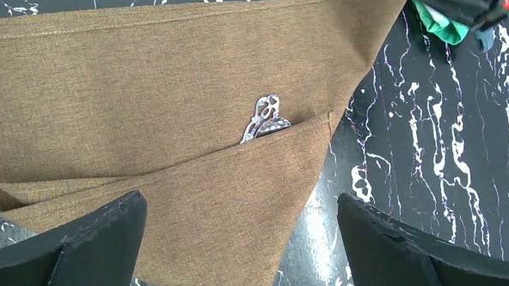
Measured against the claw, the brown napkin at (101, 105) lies left.
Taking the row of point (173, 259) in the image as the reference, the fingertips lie above it.
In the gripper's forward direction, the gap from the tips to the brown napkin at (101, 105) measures 5.5in.
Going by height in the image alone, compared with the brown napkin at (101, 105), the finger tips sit lower.
